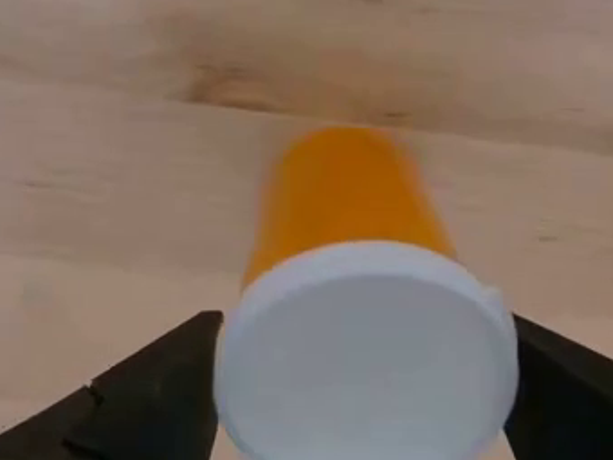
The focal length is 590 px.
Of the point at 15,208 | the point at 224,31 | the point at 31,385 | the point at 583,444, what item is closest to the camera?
the point at 583,444

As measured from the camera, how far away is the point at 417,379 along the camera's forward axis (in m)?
0.08

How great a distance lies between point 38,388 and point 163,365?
0.373 ft

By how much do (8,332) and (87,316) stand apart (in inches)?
0.96

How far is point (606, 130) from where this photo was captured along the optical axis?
0.442ft

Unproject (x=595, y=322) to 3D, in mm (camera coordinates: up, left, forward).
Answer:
(-25, -79, 160)

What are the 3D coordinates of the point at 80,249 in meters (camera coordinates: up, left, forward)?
(-0.005, 0.058, 0.151)

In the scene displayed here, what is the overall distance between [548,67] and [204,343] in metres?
0.09

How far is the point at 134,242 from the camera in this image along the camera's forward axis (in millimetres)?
150

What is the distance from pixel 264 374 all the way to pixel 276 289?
1.3cm

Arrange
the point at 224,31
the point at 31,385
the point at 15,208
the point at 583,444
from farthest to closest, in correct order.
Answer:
the point at 31,385 → the point at 15,208 → the point at 224,31 → the point at 583,444

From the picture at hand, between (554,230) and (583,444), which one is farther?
(554,230)

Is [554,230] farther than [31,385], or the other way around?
[31,385]

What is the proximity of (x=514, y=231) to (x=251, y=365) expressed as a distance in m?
0.09

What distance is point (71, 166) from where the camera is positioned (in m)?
0.14

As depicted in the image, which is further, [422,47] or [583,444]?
[422,47]

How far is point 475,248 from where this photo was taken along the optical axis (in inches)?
5.89

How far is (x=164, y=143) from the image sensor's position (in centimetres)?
13.7

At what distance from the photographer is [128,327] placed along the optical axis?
0.16 m

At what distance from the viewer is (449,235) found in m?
0.15

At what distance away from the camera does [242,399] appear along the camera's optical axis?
0.280ft

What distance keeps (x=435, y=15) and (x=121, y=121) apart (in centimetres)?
7.3

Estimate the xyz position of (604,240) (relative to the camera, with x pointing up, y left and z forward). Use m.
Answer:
(-0.003, -0.075, 0.148)
